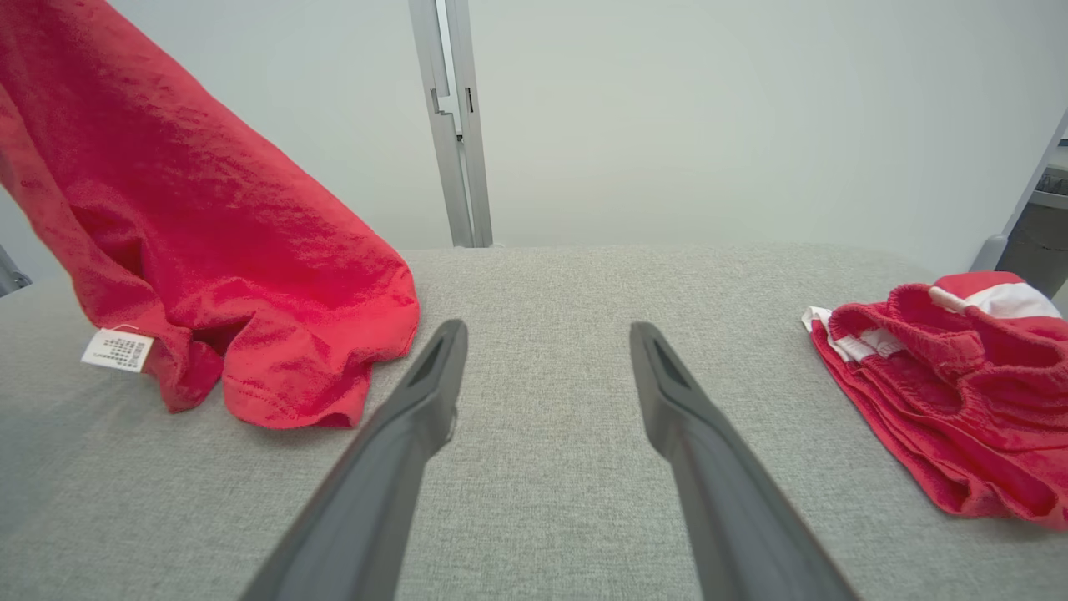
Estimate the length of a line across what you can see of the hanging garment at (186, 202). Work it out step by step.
Physical span ≈ 14.2 cm
Endpoints: (88, 318), (250, 128)
Apparent span = √((250 − 88)² + (318 − 128)²) = 250 px
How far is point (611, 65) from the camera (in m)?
0.609
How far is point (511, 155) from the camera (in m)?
0.686
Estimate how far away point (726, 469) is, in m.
0.066
